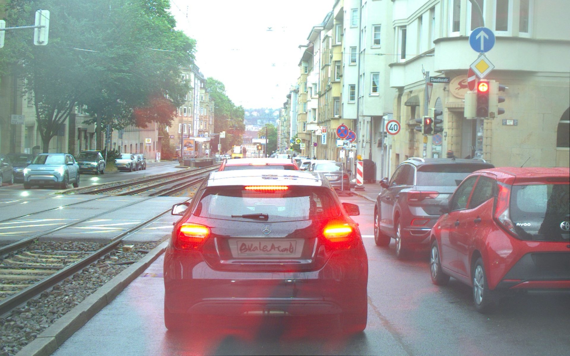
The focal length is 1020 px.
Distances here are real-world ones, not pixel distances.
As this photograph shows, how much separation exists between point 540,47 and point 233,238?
28446mm

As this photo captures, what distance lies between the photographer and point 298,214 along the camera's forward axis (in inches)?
332

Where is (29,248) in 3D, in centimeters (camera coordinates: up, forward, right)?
(-122, 1681, -419)

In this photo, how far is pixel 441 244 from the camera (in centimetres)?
1267

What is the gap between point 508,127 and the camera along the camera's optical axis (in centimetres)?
3507

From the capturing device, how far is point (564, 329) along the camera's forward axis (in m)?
9.69

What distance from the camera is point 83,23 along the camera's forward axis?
54720 mm

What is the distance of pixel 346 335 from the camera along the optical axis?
8.43 metres

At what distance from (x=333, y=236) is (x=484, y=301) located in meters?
2.35

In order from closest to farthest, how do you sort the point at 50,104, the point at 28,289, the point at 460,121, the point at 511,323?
the point at 511,323 < the point at 28,289 < the point at 460,121 < the point at 50,104

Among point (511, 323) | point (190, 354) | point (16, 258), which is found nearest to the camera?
point (190, 354)

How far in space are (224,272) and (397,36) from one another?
50.2m

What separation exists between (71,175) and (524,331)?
121ft

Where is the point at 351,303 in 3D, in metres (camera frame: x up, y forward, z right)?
(-1.06, 8.40, 0.57)

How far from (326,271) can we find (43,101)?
65.7m

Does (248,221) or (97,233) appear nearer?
(248,221)

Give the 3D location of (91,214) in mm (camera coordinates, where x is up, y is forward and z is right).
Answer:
(-964, 24258, -4560)

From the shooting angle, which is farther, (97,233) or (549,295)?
(97,233)

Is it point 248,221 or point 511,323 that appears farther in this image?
point 511,323

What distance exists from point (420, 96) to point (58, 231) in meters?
27.1

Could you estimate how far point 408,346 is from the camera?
8454 millimetres

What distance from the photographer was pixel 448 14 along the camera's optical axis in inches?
1569

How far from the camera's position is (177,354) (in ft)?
27.4
